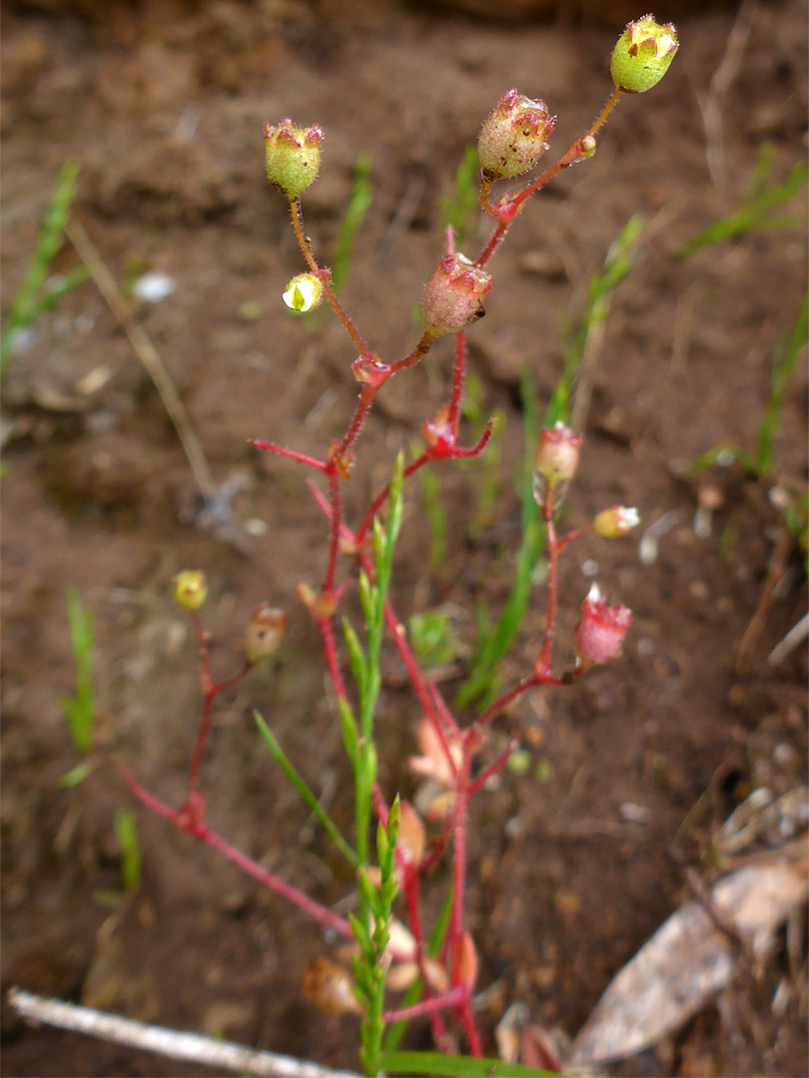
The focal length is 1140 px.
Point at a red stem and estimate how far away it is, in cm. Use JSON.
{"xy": [239, 858], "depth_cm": 7.4}
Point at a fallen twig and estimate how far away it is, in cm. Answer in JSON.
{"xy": [145, 357], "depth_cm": 10.4}
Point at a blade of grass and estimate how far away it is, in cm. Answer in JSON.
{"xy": [523, 570], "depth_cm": 7.9}
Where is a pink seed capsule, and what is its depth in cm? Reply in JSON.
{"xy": [513, 136], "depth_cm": 5.5}
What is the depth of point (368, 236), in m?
0.111
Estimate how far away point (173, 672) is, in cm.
9.1
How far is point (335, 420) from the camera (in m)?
0.102
